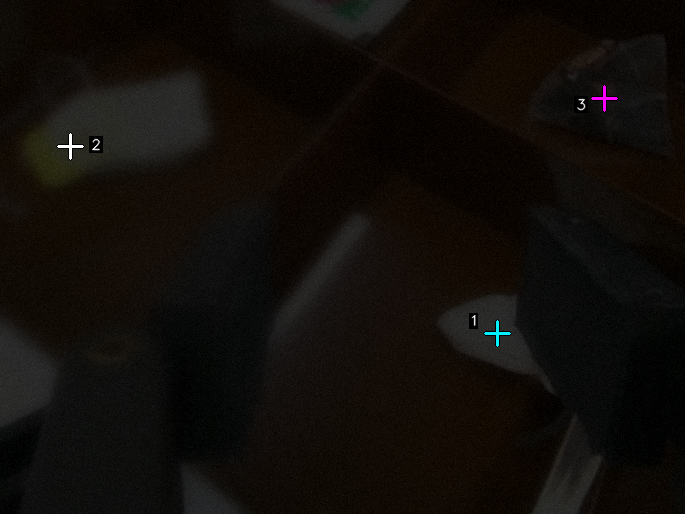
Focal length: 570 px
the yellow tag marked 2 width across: 0.033 m
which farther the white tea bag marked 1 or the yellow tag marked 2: the yellow tag
